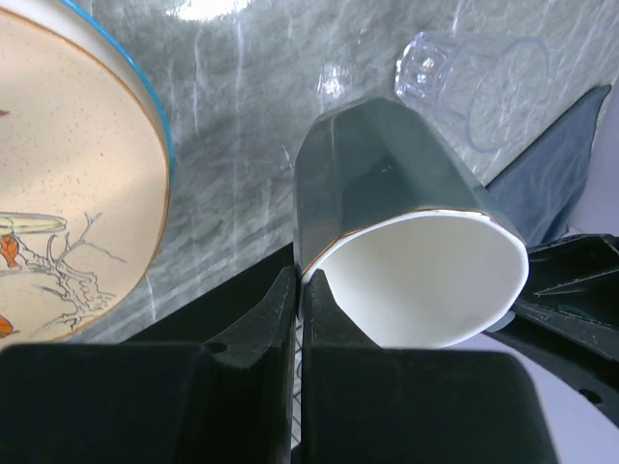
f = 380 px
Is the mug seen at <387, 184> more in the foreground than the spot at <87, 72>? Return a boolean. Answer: true
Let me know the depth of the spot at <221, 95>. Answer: 256 millimetres
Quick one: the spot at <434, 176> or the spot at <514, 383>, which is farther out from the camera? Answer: the spot at <434, 176>
